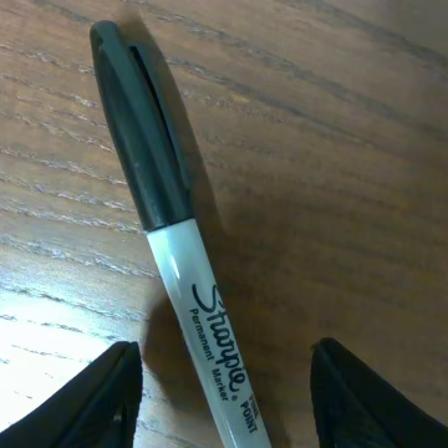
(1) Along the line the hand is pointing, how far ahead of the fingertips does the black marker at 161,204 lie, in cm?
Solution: Roughly 1.5 centimetres ahead of the tips.
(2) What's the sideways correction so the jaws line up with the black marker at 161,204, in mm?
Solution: 14 millimetres to the left or so.
